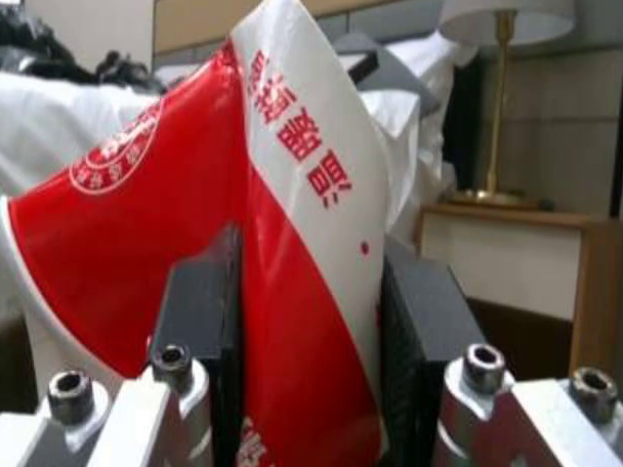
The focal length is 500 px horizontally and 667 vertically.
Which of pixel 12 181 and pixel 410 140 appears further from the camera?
pixel 410 140

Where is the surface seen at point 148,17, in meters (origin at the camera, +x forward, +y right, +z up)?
(2.680, -0.900, 0.890)

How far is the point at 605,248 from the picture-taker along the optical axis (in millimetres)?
1150

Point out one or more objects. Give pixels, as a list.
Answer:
- squashed red-and-white paper cup (227, 194)

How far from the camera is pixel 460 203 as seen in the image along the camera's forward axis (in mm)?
1272

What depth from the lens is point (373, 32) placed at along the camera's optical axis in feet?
5.678

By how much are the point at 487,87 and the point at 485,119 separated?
6.6cm

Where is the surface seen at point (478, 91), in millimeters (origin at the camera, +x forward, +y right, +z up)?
(1475, 466, 301)

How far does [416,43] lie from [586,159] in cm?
49.7

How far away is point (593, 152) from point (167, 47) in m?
1.984

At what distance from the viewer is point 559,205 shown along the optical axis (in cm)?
139.4

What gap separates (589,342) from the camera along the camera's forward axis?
3.740ft

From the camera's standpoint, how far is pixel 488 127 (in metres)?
1.464

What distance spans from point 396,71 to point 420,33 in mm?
404

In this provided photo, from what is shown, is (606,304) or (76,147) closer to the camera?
(76,147)

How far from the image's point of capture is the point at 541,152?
1.421 m

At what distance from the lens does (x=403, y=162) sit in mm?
1055
